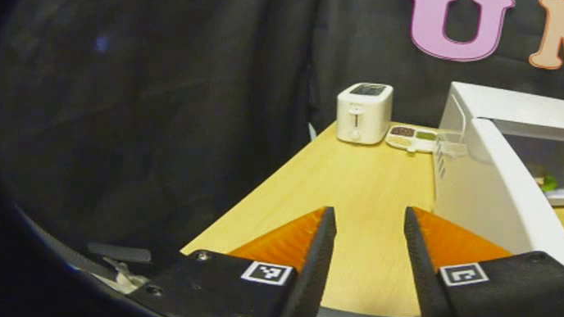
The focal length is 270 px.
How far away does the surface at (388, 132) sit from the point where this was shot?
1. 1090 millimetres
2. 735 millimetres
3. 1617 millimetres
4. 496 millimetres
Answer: 2
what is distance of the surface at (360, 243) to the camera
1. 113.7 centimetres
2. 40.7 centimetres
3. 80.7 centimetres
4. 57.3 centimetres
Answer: 2
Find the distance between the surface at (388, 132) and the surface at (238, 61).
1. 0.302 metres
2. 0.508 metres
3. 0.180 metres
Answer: 2
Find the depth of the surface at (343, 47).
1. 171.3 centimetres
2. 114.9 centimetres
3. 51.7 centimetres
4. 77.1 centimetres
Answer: 4
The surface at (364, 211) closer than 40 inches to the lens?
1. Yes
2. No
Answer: 1
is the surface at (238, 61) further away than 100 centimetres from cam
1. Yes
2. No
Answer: 2
